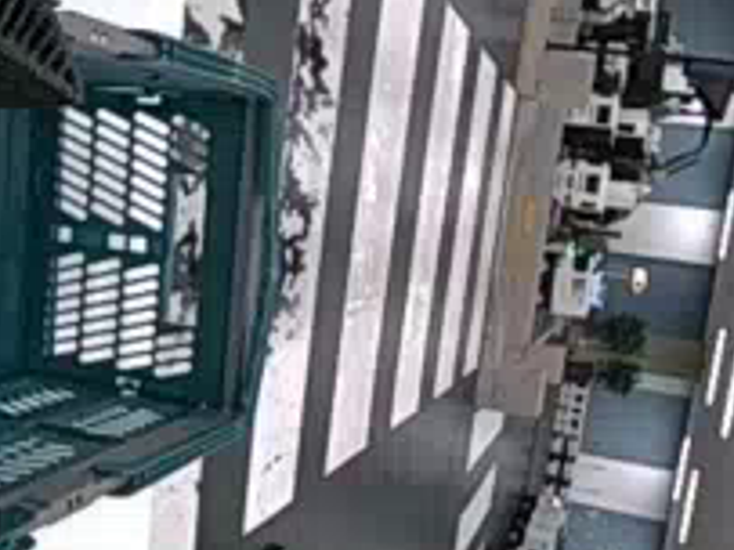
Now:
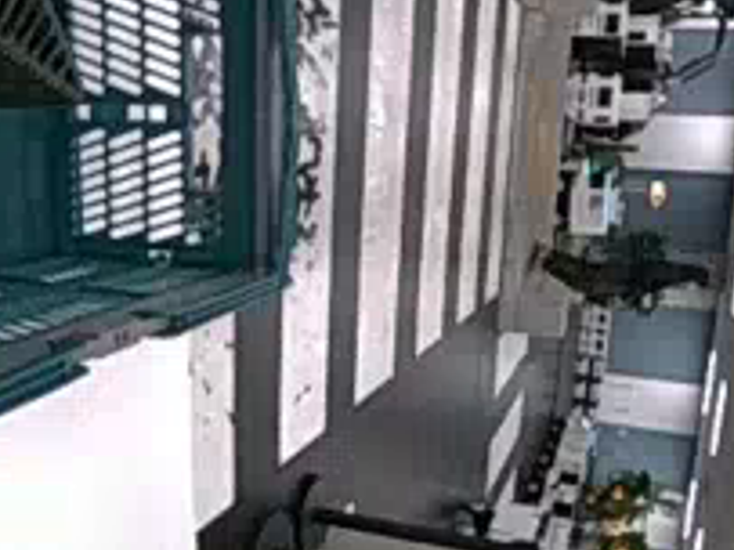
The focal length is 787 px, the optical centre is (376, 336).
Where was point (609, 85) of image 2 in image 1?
[597, 172]
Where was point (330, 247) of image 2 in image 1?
[312, 318]
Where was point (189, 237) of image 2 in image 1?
[158, 369]
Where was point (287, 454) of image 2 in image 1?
[252, 523]
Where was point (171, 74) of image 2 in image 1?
[154, 209]
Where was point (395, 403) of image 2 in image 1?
[367, 474]
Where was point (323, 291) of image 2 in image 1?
[302, 360]
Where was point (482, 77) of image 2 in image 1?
[474, 159]
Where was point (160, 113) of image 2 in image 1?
[141, 245]
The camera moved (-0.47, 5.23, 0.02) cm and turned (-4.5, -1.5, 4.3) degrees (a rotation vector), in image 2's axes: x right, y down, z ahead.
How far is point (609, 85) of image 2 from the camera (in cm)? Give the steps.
Match in image 1: (597, 172)
Lens distortion: small
Without the rotation = (597, 172) rotated by (4.5, 1.5, -4.3) degrees = (609, 87)
Disparity in y = 87 − 85 = 2 px, too small to triangulate
Depth by eye ≈ 864.1 cm
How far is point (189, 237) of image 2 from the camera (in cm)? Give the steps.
Match in image 1: (158, 369)
Lens distortion: small
Without the rotation = (158, 369) rotated by (4.5, 1.5, -4.3) degrees = (181, 323)
Disparity in y = 323 − 237 = 86 px
Pixels from centre = 323 − 336 = -13 px
Depth = (focal length × move down − pixels from centre × move ahead) / disparity = (787 × 5.23 − (-13) × 0.02) / 86 = (4116.01 − (-0.26)) / 86 = 4116.27 / 86 = 47.9 cm
